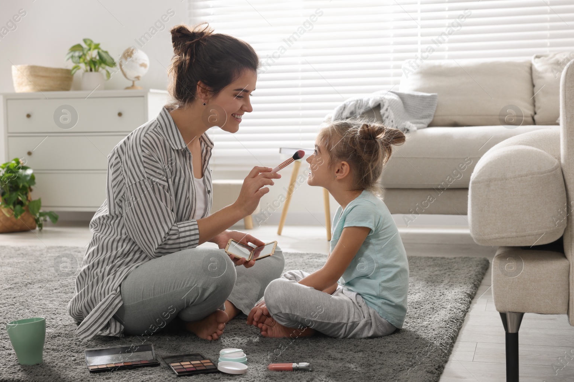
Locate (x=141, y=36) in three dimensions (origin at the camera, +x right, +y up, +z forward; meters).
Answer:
(-0.99, 1.05, 3.74)

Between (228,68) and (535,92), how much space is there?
2022mm

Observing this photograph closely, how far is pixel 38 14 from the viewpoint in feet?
12.8

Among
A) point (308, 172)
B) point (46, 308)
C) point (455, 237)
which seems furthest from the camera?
point (308, 172)

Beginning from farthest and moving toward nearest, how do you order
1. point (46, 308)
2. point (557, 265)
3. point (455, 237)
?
point (455, 237), point (46, 308), point (557, 265)

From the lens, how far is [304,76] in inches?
141

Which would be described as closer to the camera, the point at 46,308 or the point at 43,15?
the point at 46,308

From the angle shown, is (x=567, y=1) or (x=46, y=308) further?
(x=567, y=1)

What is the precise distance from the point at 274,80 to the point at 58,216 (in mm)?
1719

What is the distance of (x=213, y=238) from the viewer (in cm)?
151

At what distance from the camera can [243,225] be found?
3510 mm

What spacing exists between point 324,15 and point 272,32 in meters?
0.36

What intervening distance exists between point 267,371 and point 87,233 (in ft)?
8.02

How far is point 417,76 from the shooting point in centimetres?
296

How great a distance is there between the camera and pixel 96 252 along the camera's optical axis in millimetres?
1326

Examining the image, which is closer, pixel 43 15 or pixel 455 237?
pixel 455 237

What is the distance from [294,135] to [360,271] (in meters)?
2.35

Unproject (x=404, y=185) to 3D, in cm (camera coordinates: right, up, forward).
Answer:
(51, 2, 236)

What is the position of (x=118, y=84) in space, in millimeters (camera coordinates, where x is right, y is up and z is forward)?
(-1148, 727, 3760)

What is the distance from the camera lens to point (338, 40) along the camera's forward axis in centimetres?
355

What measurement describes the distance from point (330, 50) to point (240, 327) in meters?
2.49

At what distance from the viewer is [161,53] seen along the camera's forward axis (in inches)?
147

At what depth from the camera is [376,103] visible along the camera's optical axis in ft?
7.99
